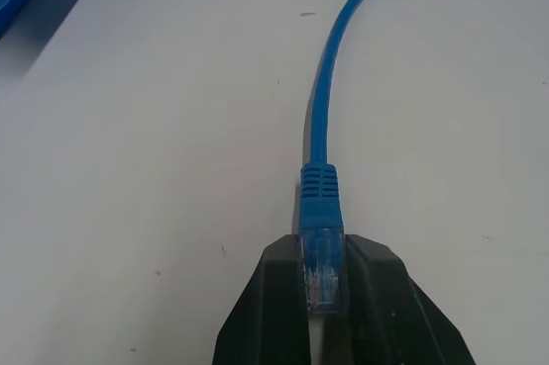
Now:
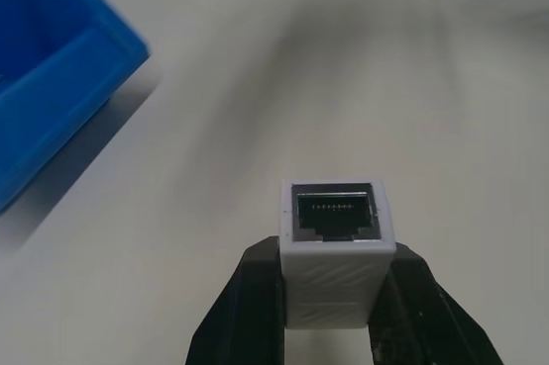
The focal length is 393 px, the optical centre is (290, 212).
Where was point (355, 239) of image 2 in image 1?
moved
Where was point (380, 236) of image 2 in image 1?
moved
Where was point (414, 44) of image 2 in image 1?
out of view
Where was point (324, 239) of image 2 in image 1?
moved
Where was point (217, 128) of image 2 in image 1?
out of view
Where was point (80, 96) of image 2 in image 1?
out of view
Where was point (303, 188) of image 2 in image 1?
moved
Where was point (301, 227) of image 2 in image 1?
moved
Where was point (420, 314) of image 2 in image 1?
on the gripper
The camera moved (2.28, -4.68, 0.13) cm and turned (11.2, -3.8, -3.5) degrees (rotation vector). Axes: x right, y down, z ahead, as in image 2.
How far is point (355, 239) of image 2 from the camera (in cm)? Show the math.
Same point in image 1: it moved, so can't triangulate
Depth by eye ~ 7.2 cm
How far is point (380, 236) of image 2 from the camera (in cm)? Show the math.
Same point in image 1: it moved, so can't triangulate
Depth by eye ~ 7.3 cm
